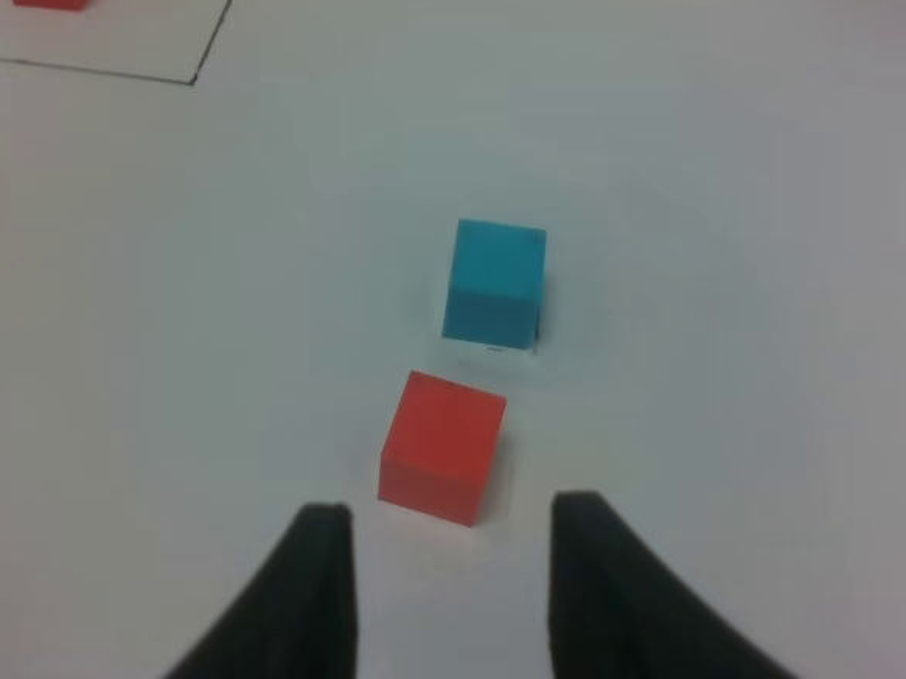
(1) Taking the plain cyan-blue cube at pixel (496, 274) as zero, is the gripper's sideways error toward the camera's right or left?
Solution: left
(2) If a perception system reported the plain cyan-blue cube at pixel (496, 274)'s side relative to the gripper in the camera view without error, which side would it report, right or left?
Solution: right
